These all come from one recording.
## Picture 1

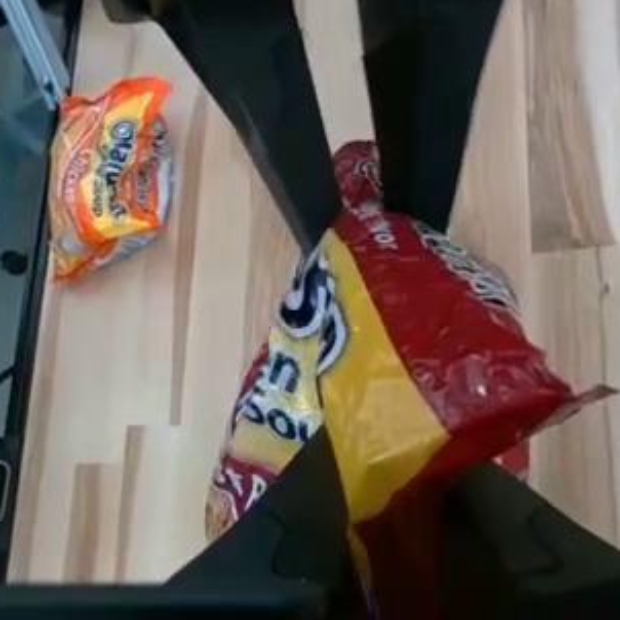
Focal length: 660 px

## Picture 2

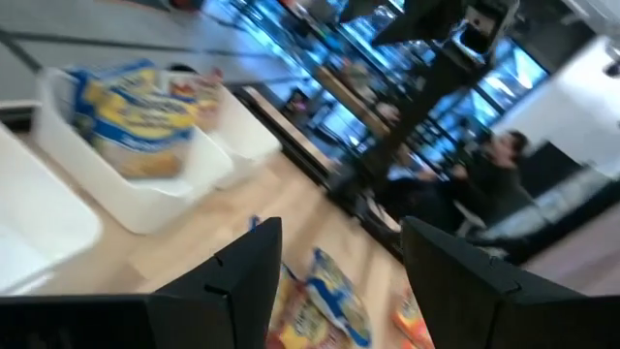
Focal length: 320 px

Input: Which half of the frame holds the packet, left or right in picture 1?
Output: left
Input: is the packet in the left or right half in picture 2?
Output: left
